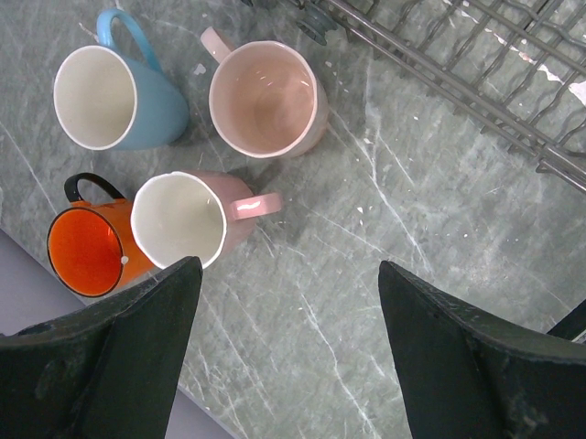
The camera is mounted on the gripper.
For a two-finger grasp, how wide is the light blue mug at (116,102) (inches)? 4.3
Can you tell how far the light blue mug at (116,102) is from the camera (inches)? 13.5
